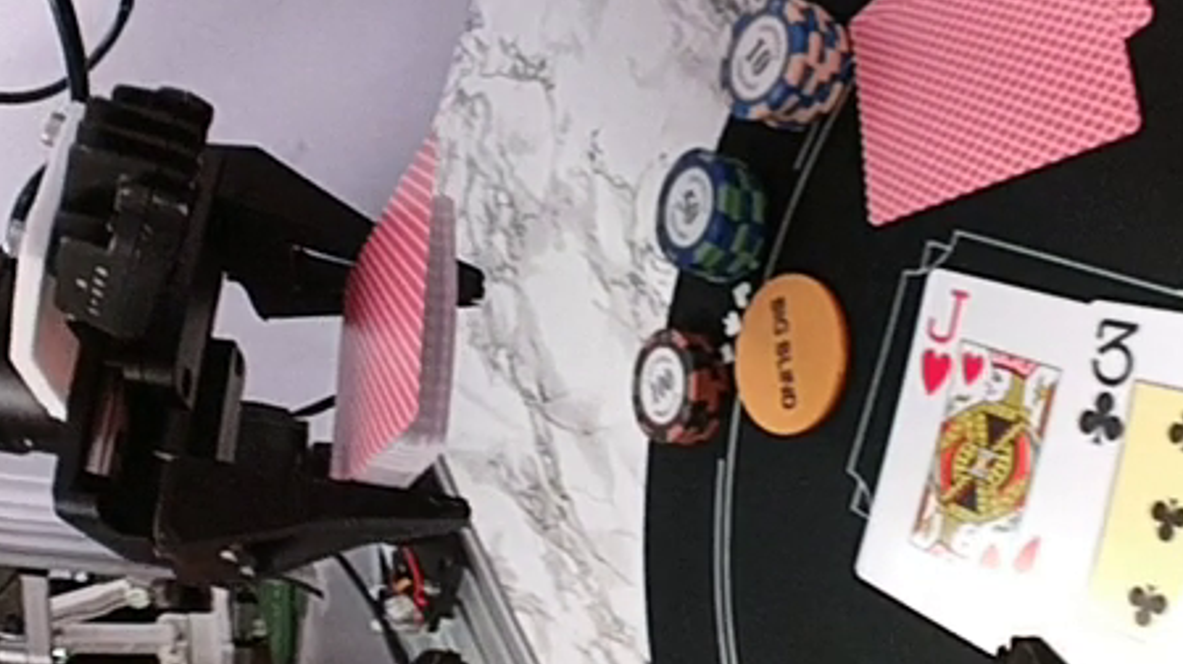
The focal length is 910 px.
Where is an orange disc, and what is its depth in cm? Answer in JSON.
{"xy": [794, 346], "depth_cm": 27.2}
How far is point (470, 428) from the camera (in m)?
0.487
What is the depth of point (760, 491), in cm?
28.0
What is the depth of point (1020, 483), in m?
0.204
